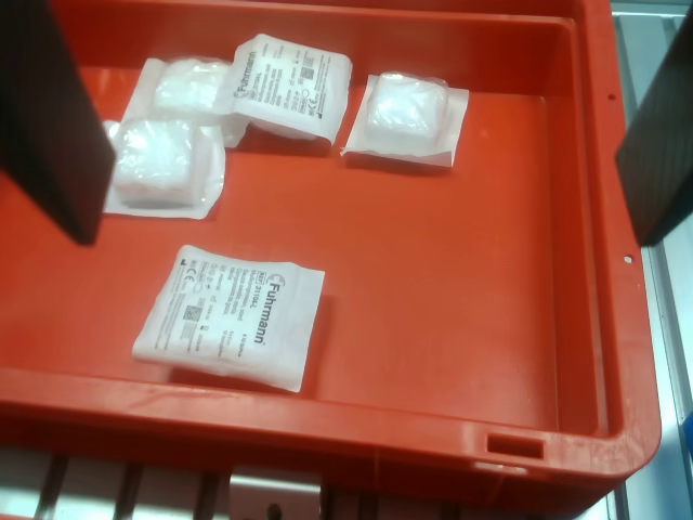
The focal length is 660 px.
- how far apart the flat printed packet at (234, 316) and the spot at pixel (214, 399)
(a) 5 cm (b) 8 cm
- (b)
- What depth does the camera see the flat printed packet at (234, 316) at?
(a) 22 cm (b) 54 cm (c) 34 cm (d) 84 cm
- (c)
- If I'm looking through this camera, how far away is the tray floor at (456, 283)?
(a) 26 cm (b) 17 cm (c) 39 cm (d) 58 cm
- (c)
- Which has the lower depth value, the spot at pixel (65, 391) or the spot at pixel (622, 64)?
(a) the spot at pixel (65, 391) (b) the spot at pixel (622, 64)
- (a)
